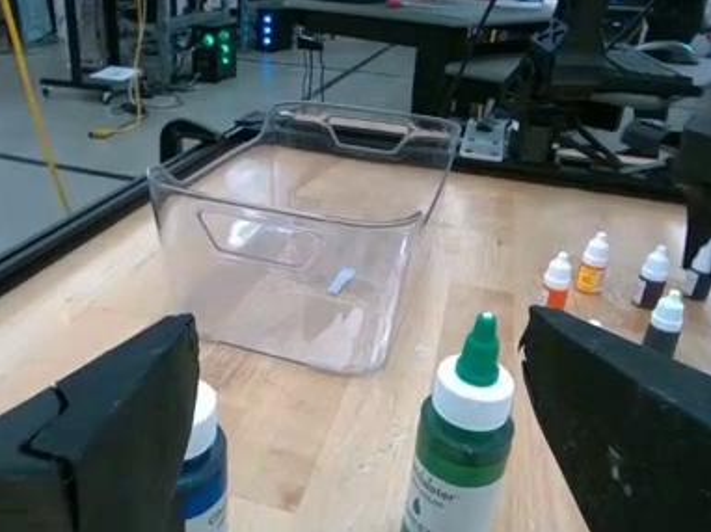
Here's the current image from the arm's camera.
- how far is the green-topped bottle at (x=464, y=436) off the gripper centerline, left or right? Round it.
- Best guess: 5 centimeters to the right.
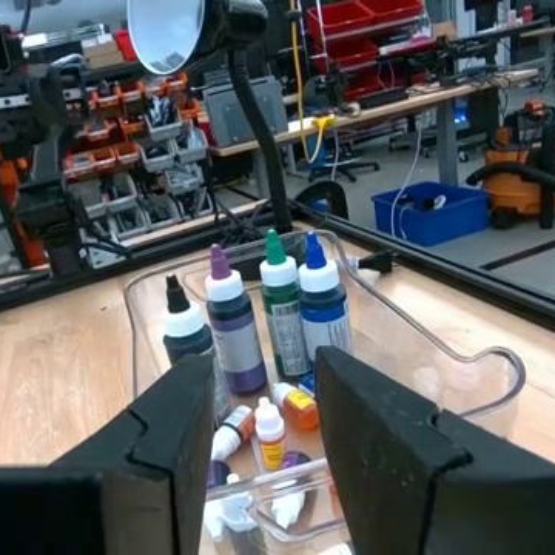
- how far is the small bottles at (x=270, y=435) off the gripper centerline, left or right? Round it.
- Best guess: 2 centimeters to the right.
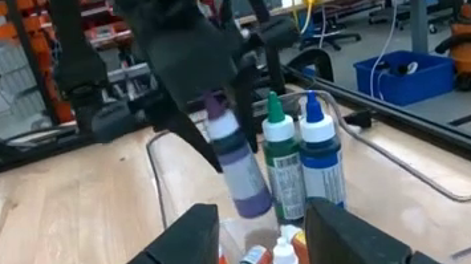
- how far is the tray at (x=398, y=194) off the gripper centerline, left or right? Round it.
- Best guess: 15 centimeters to the right.
